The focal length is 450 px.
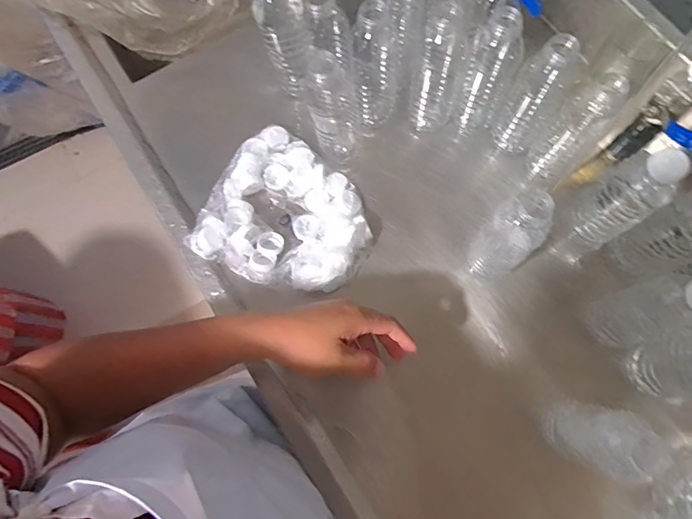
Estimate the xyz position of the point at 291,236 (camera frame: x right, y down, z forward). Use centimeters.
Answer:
(-6.9, -2.9, 57.0)

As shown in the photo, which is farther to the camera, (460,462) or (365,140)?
(365,140)

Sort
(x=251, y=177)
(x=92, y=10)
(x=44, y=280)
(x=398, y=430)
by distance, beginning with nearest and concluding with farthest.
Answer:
(x=398, y=430), (x=251, y=177), (x=92, y=10), (x=44, y=280)

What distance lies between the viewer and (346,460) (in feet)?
1.624

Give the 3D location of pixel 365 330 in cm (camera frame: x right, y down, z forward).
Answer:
(1.7, 6.1, 38.5)

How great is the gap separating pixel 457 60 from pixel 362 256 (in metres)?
0.263

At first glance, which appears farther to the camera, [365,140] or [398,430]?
[365,140]

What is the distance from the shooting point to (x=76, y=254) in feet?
5.254

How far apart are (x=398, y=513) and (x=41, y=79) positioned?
1468 millimetres

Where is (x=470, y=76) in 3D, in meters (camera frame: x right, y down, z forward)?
(0.159, -0.233, 0.563)

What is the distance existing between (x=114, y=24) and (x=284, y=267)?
1.593ft

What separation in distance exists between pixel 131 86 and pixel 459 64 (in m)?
0.451

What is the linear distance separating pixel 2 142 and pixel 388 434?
1.758 m

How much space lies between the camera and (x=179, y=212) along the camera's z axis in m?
0.578

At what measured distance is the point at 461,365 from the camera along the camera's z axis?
1.694 feet

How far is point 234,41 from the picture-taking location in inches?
27.76

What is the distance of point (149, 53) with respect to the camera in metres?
0.663

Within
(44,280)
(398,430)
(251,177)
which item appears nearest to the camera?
(398,430)

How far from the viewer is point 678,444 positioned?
0.476 meters

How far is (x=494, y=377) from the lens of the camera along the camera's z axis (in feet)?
1.658

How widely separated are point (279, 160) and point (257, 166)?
29 millimetres

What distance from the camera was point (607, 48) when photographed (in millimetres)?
538
